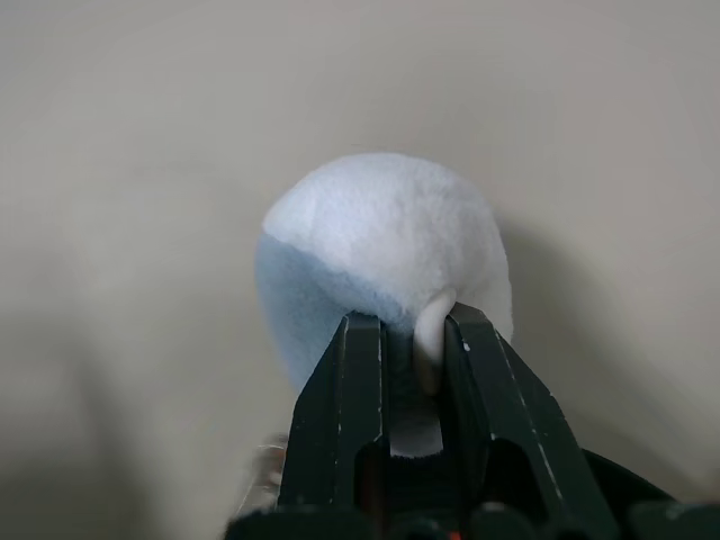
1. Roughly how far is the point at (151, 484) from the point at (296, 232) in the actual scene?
Somewhere around 114 millimetres.
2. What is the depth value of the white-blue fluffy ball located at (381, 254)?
The white-blue fluffy ball located at (381, 254) sits about 84 millimetres away.
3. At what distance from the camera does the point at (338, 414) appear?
63 millimetres.
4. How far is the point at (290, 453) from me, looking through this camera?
Somewhere near 60 millimetres.
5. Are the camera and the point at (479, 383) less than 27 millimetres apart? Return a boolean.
False
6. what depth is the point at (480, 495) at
63 millimetres or so.
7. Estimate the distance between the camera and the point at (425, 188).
Looks like 92 millimetres.
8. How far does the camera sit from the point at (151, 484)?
Roughly 151 millimetres from the viewpoint.
